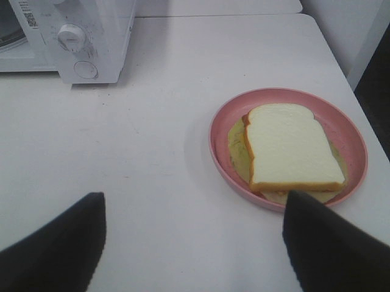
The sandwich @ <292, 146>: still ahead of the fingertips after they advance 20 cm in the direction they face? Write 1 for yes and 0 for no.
1
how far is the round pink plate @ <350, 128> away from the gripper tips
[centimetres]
Approximately 38.8 cm.
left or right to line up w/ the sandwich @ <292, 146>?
That's right.
